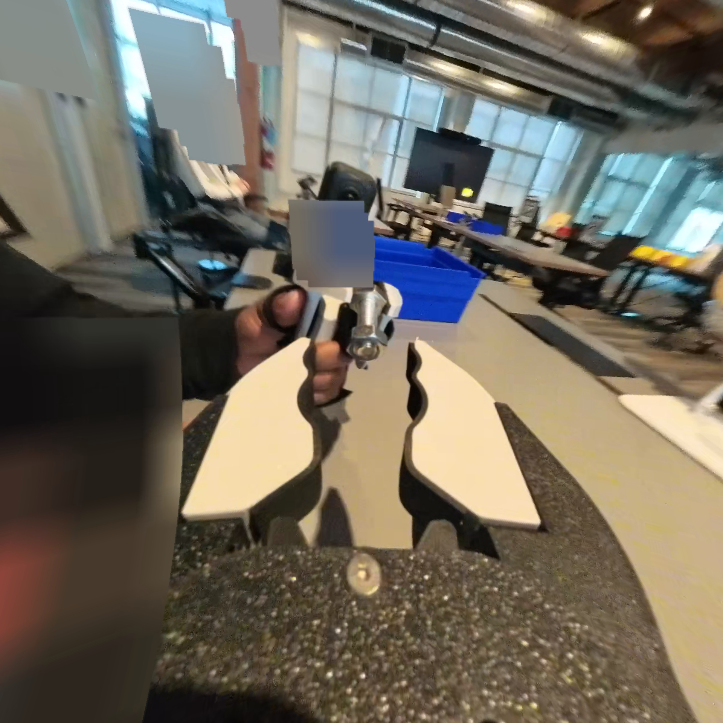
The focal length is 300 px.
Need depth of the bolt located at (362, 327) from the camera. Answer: 0.14 meters
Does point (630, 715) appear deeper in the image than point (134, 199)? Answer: Nope
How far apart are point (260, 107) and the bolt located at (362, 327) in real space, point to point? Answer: 3.11 meters
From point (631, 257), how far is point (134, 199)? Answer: 5.93 meters
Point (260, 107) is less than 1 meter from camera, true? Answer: Nope
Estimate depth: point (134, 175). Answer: 3.36 meters
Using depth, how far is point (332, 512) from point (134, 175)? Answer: 4.56 meters
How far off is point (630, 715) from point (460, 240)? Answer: 3.92 meters
